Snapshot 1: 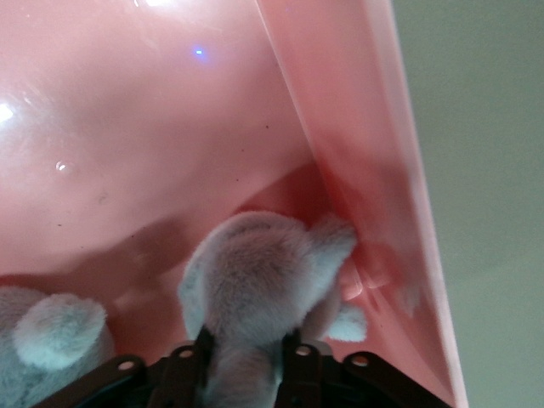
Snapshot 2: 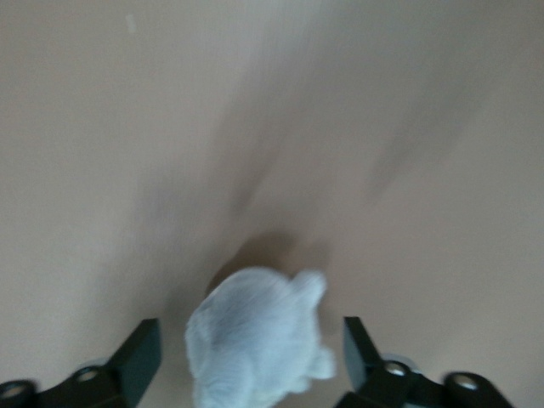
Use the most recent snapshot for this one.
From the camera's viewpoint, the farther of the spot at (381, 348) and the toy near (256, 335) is the spot at (381, 348).
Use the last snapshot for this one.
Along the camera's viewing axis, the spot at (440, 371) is 28 centimetres out.
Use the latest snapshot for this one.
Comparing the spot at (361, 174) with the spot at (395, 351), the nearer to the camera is the spot at (361, 174).
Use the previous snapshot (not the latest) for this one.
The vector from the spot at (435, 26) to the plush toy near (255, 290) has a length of 14 centimetres.
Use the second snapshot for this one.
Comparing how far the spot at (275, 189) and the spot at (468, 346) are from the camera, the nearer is the spot at (275, 189).
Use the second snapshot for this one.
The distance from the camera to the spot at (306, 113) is 21 centimetres.
